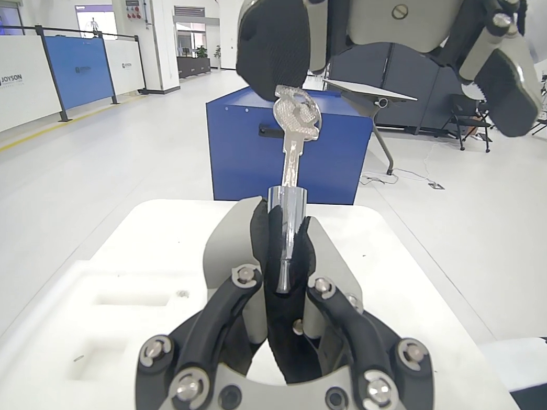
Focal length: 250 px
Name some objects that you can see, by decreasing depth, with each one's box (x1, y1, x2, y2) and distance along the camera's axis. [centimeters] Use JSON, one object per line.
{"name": "white partition panel", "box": [104, 40, 144, 94], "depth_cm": 452.7}
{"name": "black chair", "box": [441, 94, 490, 153], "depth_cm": 388.2}
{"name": "blue partition panel", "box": [46, 36, 113, 109], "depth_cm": 351.9}
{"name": "white folding table", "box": [325, 79, 418, 175], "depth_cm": 229.0}
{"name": "blue partition panel", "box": [206, 87, 372, 205], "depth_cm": 65.8}

